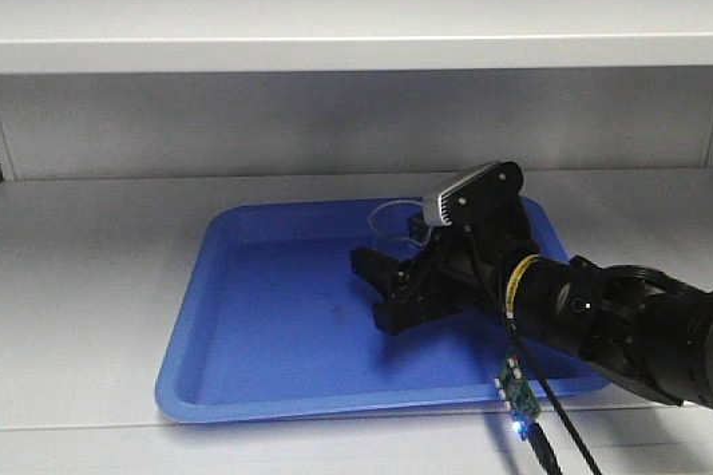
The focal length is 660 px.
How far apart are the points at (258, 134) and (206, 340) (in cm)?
30.7
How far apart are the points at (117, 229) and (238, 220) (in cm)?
14.4
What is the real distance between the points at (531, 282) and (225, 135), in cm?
46.4
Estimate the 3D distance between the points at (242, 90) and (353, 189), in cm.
17.0
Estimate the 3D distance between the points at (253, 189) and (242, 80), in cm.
12.4
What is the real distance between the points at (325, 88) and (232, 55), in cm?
40.3
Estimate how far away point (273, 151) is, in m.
0.79
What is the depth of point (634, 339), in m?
0.38
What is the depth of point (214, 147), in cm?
78.2
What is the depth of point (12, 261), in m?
0.63
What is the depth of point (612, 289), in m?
0.42
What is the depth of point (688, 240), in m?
0.68
